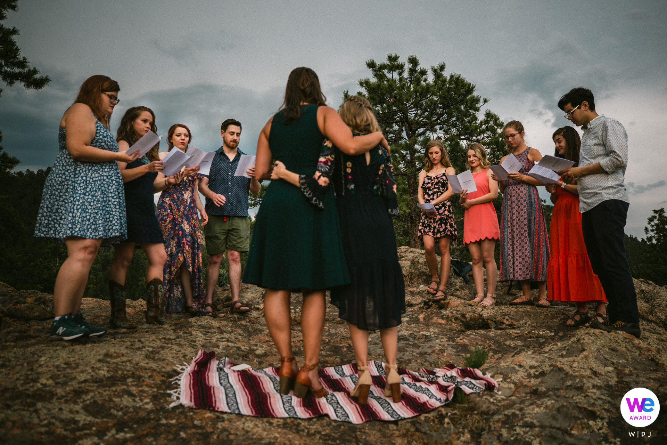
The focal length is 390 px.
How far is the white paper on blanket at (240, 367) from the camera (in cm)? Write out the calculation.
Edges: (230, 368), (250, 365)
Physical size ≈ 13.9 cm
Size in pixels = √((250 - 230)² + (368 - 365)²) = 20 px
Distance from the camera = focal length · physical size / size in pixels = 390 · 13.9 / 20 = 271.1 cm
